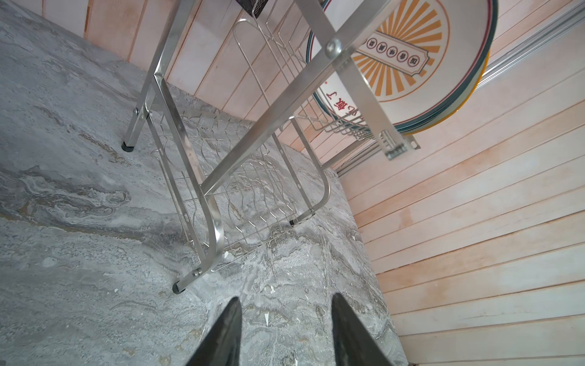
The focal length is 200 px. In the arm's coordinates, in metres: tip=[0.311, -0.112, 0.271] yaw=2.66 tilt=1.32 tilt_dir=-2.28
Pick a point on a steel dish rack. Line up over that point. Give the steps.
Steel dish rack: pixel (234, 201)
Where the gripper would land: (136, 358)
Gap right in the image ≈ 0.072 m
Gap up in the image ≈ 0.253 m
Image right, in the arm's axes = (cos(yaw), sin(yaw)) = (cos(2.66), sin(2.66)) = (-0.886, 0.463)
Image up, in the arm's axes = (-sin(yaw), cos(yaw)) = (-0.463, -0.886)
Move = gap right * image right + gap up * image up = 0.072 * (-0.886, 0.463) + 0.253 * (-0.463, -0.886) = (-0.181, -0.191) m
Goal = tip + move = (0.311, -0.112) + (-0.181, -0.191) = (0.130, -0.303) m
Length of the move = sqrt((-0.181)^2 + (-0.191)^2) = 0.263 m
Lined up before the move (within 0.02 m)? 0.263 >= 0.02, so no
